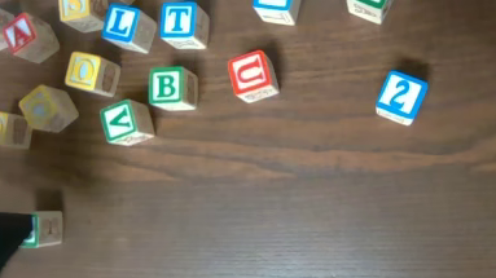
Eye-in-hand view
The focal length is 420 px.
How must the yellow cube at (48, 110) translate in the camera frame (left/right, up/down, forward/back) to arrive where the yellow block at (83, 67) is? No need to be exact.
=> 3 centimetres to the right, then 4 centimetres up, then 1 centimetre back
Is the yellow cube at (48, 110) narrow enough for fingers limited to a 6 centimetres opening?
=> yes
